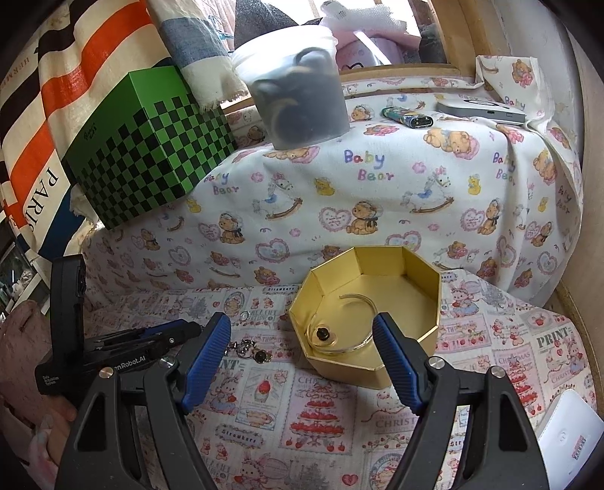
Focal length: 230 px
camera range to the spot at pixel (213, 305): 27.2 cm
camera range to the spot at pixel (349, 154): 15.9 cm
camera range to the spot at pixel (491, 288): 18.2 cm
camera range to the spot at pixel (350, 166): 16.4 cm
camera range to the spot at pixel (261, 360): 19.6 cm
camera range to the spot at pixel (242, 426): 14.6 cm
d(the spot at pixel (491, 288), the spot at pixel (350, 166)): 19.3 cm
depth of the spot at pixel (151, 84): 12.8 cm
